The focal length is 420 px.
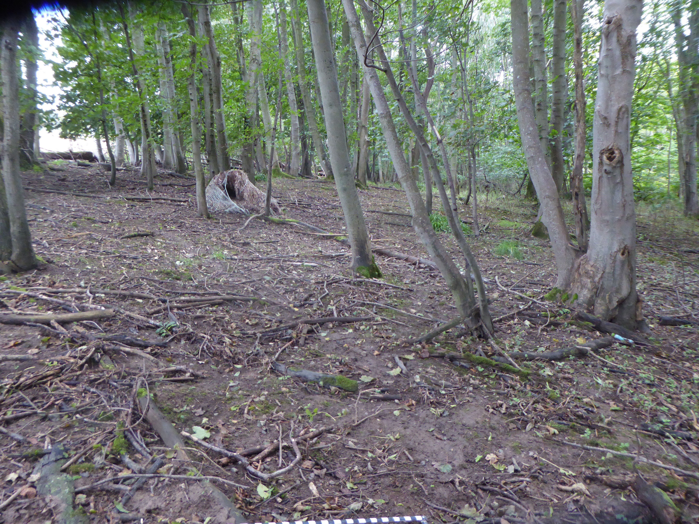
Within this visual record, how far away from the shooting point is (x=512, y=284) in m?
6.56

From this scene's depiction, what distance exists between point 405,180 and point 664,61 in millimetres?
12135

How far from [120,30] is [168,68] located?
332 cm

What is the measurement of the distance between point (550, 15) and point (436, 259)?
12151mm

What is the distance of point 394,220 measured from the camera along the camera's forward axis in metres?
11.1

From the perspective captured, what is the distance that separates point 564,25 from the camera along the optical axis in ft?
31.3

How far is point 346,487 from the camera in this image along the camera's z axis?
8.53 ft

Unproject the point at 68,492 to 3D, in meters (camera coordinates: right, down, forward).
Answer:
(-1.40, 1.15, 2.09)

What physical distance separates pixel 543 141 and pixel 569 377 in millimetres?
6455

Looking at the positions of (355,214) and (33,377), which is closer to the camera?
(33,377)

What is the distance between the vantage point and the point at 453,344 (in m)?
4.54

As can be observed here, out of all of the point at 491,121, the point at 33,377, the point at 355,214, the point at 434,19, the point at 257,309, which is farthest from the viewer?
the point at 491,121

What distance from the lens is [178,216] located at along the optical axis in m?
8.82

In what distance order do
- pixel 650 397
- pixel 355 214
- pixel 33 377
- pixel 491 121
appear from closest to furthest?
pixel 33 377
pixel 650 397
pixel 355 214
pixel 491 121

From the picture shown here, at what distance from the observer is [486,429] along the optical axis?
3.24 metres

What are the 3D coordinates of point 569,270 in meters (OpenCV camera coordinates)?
(2.82, 0.11, 5.39)

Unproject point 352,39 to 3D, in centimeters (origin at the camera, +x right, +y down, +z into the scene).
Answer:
(12, -821, 1550)

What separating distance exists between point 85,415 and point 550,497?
2954 mm

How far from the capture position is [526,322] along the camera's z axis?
5.10 metres

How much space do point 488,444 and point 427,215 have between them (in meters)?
2.45

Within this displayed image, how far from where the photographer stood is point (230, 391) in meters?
3.47

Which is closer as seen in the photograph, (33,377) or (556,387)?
(33,377)

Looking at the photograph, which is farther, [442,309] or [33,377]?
[442,309]
